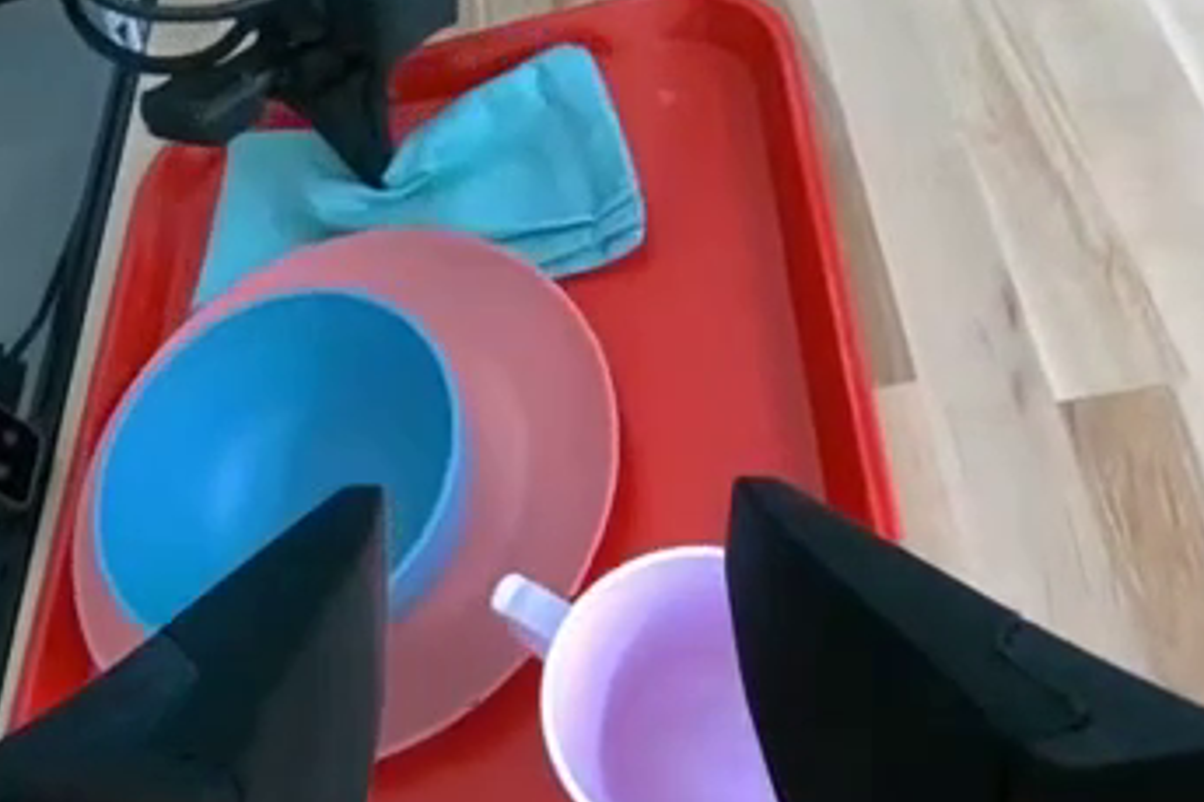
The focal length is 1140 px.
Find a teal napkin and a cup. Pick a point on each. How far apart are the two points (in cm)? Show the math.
Teal napkin: pixel (512, 173), depth: about 54.9 cm
Cup: pixel (645, 712), depth: about 35.8 cm
Difference in the image plane: about 19.9 cm
Depth difference = 54.9 - 35.8 = 19.1 cm
Straight-line distance = sqrt(difference in the image plane^2 + depth difference^2) = sqrt(19.9^2 + 19.1^2) = 27.6 cm
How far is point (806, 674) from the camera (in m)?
0.084
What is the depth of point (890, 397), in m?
0.427
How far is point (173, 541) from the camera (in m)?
0.442
